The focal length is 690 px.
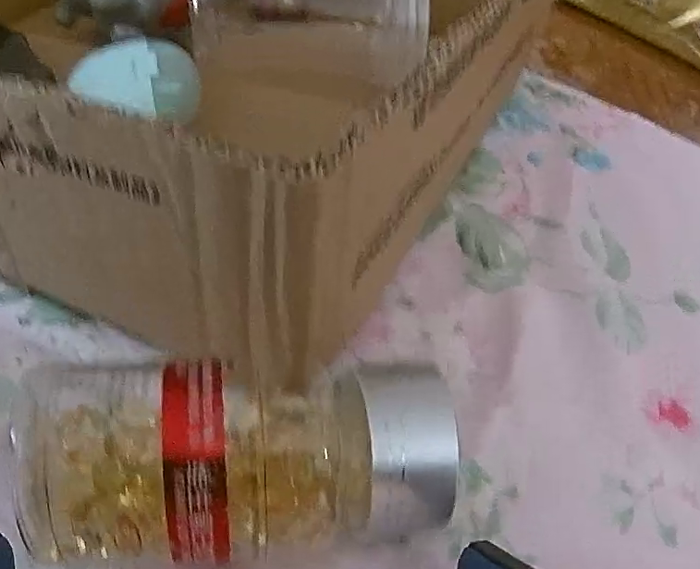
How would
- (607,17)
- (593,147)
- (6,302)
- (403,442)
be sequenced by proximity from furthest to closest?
(607,17) → (593,147) → (6,302) → (403,442)

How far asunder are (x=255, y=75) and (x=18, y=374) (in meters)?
0.155

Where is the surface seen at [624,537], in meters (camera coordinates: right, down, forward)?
(0.076, 0.064, 0.167)

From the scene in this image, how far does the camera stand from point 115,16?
0.261 meters

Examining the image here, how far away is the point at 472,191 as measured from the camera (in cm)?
26.3

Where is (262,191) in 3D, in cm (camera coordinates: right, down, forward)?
(-1.6, -1.8, 13.1)

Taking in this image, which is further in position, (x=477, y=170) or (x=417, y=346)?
(x=477, y=170)

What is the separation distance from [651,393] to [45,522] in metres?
0.178

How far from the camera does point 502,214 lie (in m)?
0.255

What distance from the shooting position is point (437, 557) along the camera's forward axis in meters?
0.158

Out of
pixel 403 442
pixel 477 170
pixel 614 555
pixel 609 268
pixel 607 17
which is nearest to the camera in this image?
pixel 403 442

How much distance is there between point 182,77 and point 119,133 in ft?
0.350

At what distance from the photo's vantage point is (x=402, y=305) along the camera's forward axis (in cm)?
21.6

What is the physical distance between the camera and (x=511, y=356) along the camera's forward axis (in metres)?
0.206

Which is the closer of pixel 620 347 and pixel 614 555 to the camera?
pixel 614 555

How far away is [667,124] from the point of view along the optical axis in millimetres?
339

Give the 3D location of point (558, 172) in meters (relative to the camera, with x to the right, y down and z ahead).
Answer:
(0.089, -0.049, 0.281)

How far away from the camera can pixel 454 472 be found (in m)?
0.142

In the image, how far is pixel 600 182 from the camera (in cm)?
28.1

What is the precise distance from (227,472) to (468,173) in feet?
0.584

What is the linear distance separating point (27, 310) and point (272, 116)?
115 mm

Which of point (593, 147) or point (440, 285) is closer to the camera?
point (440, 285)
